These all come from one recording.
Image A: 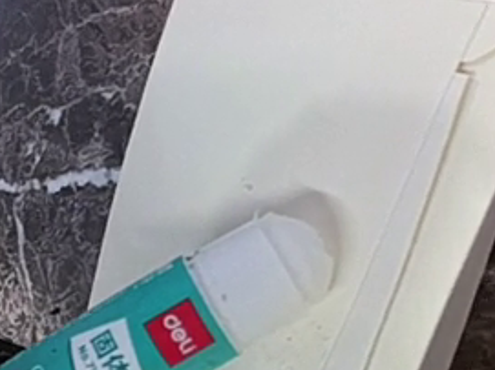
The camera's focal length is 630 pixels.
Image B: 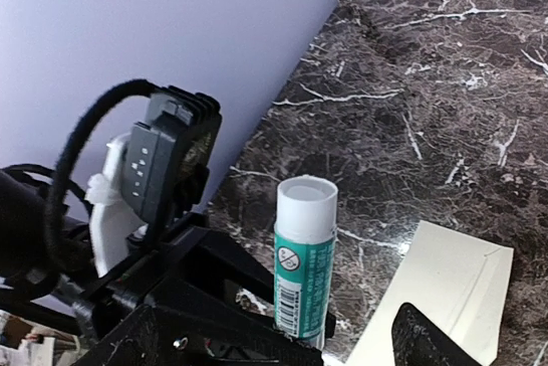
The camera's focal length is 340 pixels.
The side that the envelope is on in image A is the right.
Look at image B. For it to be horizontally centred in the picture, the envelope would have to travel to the left.
